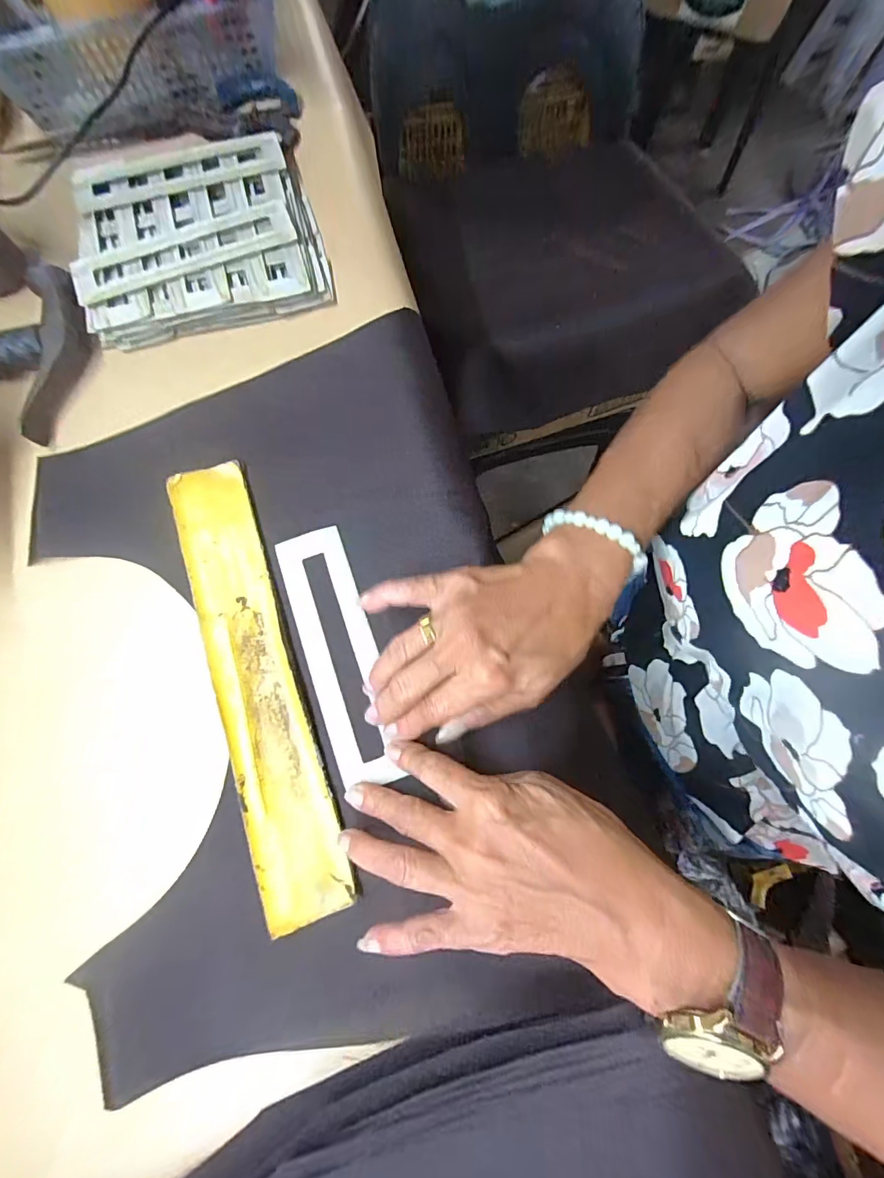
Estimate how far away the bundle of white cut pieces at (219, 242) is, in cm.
33.9
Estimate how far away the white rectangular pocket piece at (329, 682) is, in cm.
27.4
